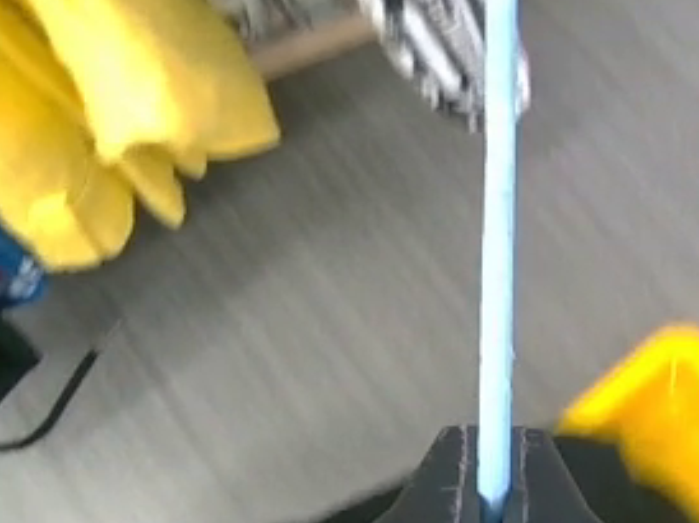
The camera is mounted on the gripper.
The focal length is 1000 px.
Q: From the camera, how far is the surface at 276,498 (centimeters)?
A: 49.9
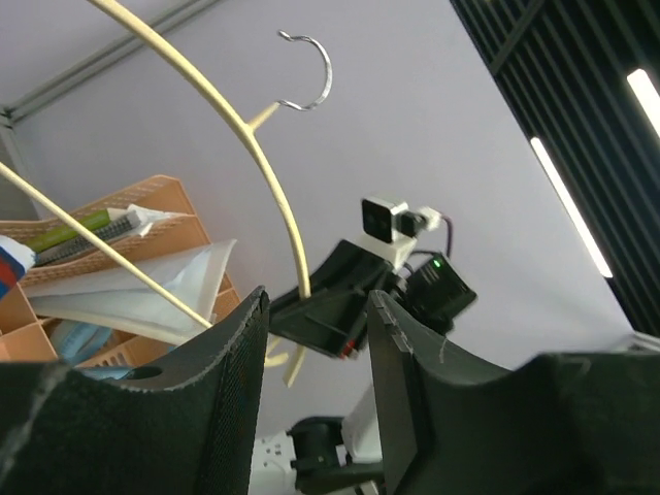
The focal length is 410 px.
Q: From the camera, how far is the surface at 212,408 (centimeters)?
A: 7.0
